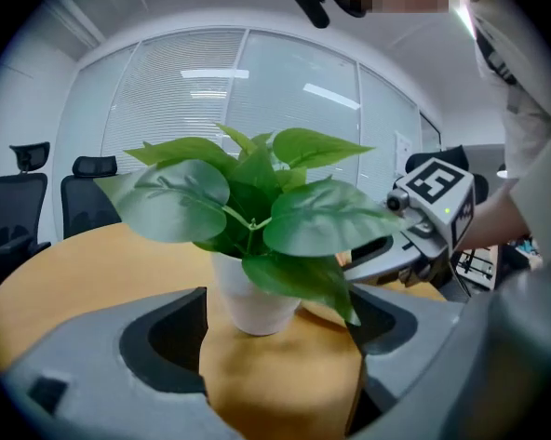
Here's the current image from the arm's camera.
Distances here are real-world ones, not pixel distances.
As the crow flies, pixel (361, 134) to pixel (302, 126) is 0.60 m.
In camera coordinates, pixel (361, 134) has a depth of 1.05 m.
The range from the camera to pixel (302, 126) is 0.95 m.
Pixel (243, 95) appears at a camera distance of 0.82 m.
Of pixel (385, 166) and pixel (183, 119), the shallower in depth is pixel (183, 119).
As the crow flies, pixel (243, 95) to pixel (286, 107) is 0.33 m.
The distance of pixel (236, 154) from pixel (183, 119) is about 0.49 m.
